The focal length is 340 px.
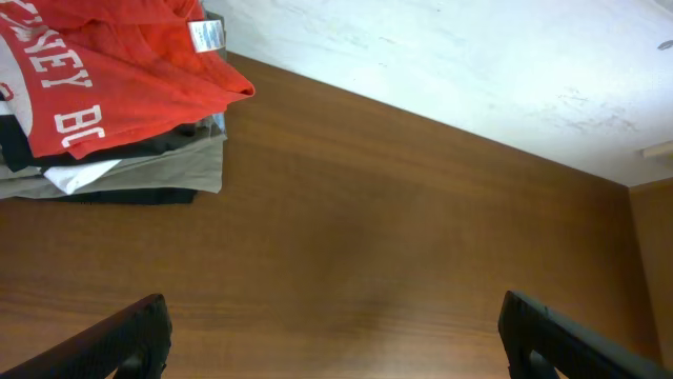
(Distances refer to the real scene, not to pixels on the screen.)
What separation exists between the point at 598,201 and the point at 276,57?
0.907 metres

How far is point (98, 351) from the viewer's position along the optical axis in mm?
68

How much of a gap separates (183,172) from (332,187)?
236 millimetres

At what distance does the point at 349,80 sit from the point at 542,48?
12.03 inches

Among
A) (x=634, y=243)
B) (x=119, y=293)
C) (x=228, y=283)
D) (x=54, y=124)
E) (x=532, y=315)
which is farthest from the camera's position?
(x=634, y=243)

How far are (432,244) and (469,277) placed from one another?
0.102 m

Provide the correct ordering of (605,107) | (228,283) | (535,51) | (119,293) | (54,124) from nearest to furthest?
1. (54,124)
2. (119,293)
3. (228,283)
4. (535,51)
5. (605,107)

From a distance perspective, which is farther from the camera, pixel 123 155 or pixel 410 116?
pixel 410 116

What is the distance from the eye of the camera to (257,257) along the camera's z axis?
0.500 meters

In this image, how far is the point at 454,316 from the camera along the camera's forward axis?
0.617 meters

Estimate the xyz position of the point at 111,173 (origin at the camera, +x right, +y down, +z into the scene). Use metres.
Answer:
(-0.277, -0.021, 0.415)

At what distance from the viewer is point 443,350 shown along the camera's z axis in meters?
0.588

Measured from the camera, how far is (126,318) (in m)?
0.077

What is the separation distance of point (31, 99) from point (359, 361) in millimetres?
522

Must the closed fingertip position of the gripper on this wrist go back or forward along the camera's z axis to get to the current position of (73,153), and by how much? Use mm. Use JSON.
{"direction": "forward", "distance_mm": 270}

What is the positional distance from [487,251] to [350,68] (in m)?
0.448

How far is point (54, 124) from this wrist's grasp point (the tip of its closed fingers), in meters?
0.392

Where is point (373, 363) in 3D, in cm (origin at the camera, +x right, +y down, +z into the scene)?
(5.6, 27.0, 53.1)

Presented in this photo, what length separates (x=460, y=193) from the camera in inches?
27.62

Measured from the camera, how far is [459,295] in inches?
24.89

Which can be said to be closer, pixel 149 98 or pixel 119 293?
pixel 149 98

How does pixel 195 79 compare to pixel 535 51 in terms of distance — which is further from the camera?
pixel 535 51

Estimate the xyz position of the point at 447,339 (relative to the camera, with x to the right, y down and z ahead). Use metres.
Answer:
(0.193, 0.262, 0.598)

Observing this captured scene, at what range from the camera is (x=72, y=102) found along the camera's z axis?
350mm

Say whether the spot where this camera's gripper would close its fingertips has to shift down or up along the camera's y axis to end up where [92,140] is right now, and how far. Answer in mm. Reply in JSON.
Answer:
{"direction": "up", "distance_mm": 88}

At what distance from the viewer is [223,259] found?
48.0cm

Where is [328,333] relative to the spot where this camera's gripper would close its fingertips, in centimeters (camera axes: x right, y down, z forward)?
(-1.3, 18.1, 41.9)
